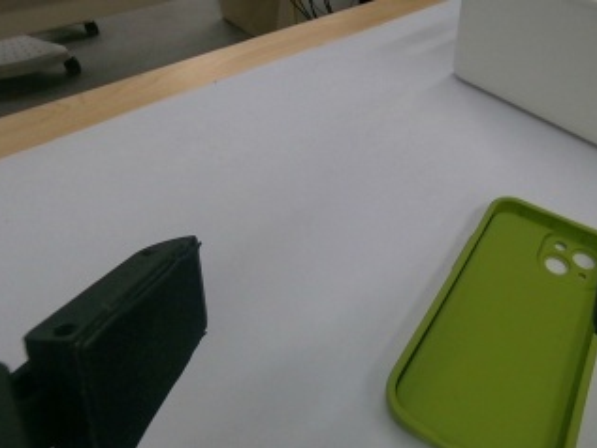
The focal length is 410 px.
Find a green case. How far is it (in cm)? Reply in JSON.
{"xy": [486, 386], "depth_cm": 18.3}
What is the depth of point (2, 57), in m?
1.40
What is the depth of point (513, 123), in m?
0.33
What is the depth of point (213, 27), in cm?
182.4
